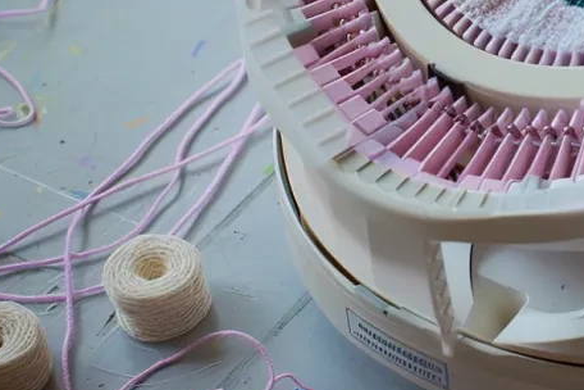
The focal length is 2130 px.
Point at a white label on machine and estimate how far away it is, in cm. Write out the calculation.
Location: (397, 352)
Opposite edges: (348, 322), (447, 381)
Size in pixels = sqrt((447 - 348)**2 + (381 - 322)**2) = 115 px
Actual size ~ 5.6 cm
Distance = focal length * actual size / size in pixels = 2130 * 5.6 / 115 = 103.7 cm
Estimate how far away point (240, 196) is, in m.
1.180
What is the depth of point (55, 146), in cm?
120.1
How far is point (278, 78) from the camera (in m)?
1.008
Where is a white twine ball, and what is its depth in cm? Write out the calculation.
Location: (156, 286)
Opposite edges: (129, 241), (185, 332)
Size in pixels = sqrt((185 - 129)**2 + (332 - 241)**2) = 107 px
Actual size ~ 5.4 cm
Distance = focal length * actual size / size in pixels = 2130 * 5.4 / 107 = 107.5 cm
